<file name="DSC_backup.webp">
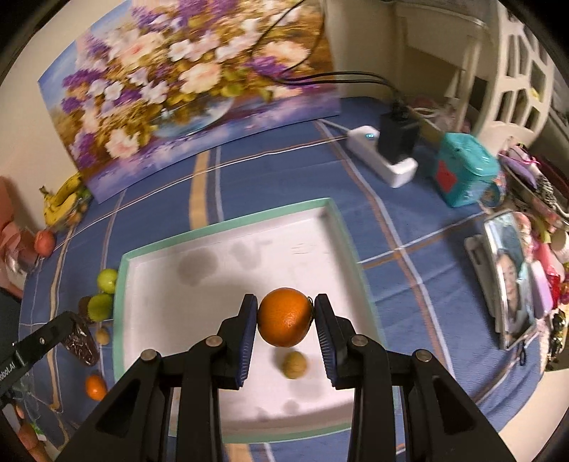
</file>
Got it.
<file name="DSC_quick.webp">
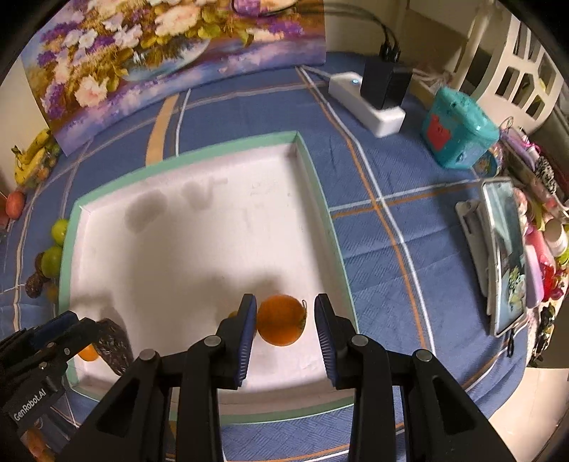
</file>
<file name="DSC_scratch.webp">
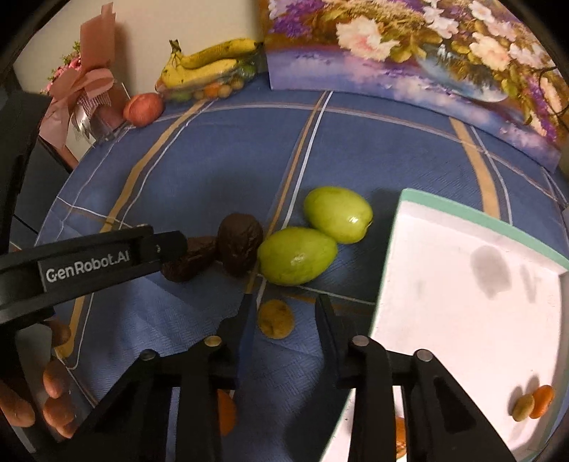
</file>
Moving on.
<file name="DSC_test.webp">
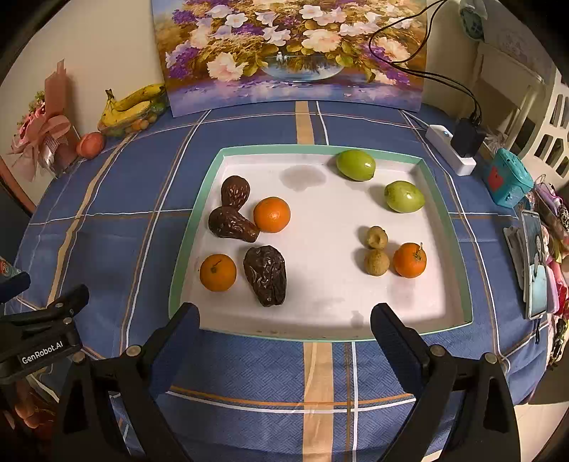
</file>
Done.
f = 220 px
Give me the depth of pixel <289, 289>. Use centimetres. around 20.3 cm
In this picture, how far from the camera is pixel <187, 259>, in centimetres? around 20.6 cm
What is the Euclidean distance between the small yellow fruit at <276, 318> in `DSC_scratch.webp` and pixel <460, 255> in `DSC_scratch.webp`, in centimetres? around 15.4 cm
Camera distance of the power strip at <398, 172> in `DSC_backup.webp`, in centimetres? around 25.0 cm
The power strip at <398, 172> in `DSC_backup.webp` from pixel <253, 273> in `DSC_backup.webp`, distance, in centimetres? around 22.5 cm
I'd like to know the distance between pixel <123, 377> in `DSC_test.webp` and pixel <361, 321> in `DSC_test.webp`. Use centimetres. around 18.6 cm
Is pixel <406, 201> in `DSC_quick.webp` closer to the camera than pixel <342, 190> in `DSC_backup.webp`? yes
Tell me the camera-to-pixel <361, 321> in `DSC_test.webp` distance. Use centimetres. around 18.3 cm
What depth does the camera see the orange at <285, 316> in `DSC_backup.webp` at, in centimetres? around 10.9 cm
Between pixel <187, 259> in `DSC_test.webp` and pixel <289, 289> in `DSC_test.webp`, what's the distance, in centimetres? around 10.6 cm
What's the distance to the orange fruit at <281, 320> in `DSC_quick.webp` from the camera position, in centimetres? around 11.1 cm
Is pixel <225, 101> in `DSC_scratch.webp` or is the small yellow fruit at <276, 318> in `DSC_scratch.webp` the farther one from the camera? pixel <225, 101> in `DSC_scratch.webp`
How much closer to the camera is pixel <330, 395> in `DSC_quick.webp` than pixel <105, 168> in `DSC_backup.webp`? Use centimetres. 20.2 cm
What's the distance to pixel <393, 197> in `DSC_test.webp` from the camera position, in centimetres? around 21.8 cm
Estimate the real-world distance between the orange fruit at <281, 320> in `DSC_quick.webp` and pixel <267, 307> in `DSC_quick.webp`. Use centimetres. around 1.1 cm
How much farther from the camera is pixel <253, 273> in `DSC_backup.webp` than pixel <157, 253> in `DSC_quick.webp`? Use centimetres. 5.5 cm
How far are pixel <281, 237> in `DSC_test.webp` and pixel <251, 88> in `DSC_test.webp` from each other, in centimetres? around 35.5 cm
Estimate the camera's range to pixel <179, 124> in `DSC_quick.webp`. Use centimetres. around 23.8 cm
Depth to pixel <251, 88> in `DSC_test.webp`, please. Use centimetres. around 37.0 cm
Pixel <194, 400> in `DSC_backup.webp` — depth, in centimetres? around 4.6 cm
